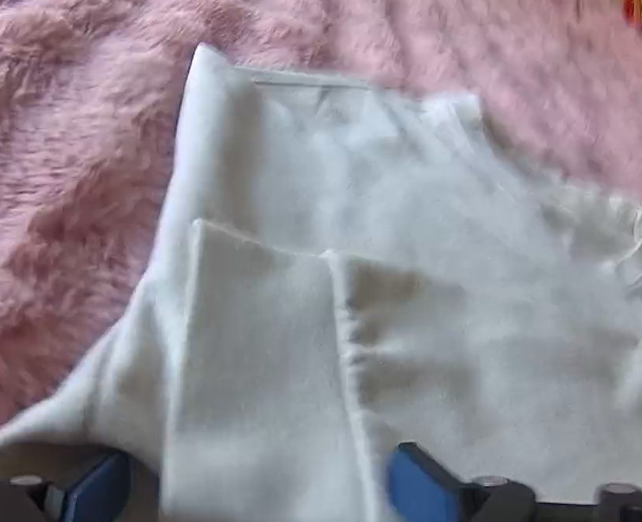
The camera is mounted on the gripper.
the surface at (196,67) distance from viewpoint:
11.5 inches
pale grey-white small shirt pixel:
(412,271)
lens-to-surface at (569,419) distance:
9.1 inches
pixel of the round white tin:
not in the image
